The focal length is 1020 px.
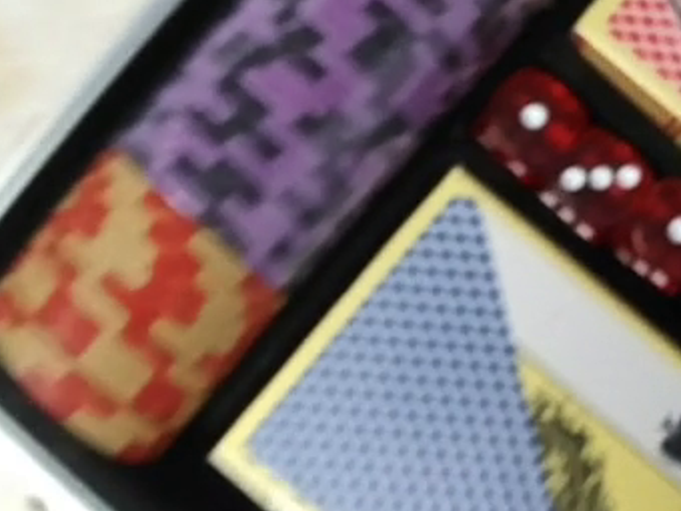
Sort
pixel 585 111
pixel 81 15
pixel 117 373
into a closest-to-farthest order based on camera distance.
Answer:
pixel 117 373
pixel 585 111
pixel 81 15

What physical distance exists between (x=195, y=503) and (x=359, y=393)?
0.033 meters

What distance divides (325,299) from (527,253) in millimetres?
35

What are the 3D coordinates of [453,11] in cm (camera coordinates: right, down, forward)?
(1.7, -3.8, 15.8)

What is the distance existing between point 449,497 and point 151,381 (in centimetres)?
5.3

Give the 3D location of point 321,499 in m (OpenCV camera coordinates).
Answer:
(-0.003, 0.041, 0.169)

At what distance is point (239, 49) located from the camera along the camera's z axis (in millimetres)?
159

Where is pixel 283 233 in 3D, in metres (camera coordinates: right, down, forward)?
(-0.009, -0.003, 0.159)

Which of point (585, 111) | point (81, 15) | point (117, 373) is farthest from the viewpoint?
point (81, 15)

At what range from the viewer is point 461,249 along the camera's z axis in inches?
6.68

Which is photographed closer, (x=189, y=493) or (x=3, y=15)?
(x=189, y=493)

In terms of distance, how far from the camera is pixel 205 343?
0.525 feet

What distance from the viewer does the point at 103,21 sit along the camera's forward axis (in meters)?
0.205

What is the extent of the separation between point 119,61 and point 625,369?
0.099 metres

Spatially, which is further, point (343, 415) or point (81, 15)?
point (81, 15)

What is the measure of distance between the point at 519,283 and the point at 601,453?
1.25 inches

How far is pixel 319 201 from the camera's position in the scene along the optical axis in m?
0.160

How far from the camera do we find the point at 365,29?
0.155 meters

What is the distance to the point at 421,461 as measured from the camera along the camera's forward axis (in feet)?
0.549

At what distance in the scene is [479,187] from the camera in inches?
6.72

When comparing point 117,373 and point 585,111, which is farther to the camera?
point 585,111

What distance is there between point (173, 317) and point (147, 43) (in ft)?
0.157

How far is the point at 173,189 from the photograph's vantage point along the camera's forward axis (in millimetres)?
155
